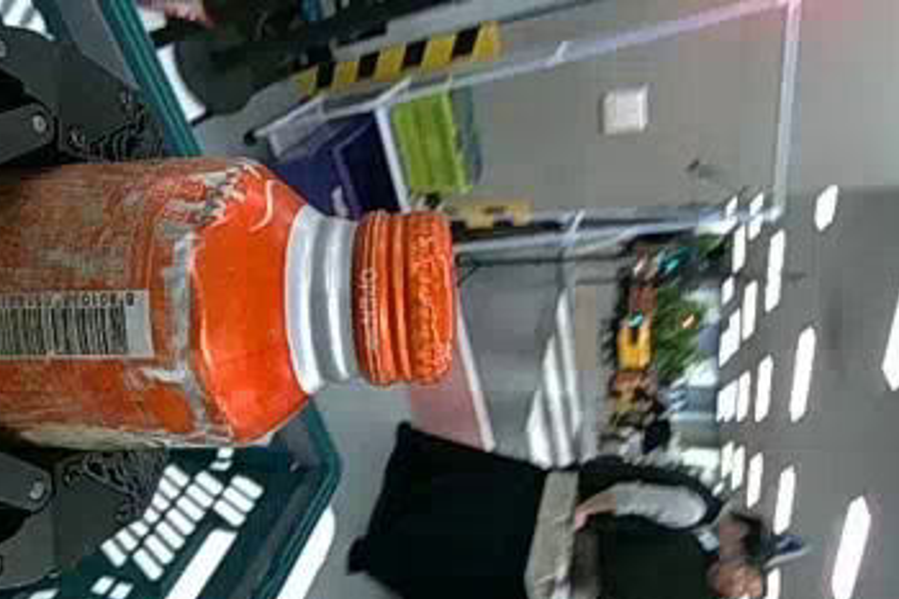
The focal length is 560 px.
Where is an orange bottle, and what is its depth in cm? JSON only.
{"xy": [147, 302], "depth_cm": 11.8}
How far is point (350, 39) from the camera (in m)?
2.110
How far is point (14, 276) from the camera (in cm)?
12.8
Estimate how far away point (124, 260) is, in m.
0.122
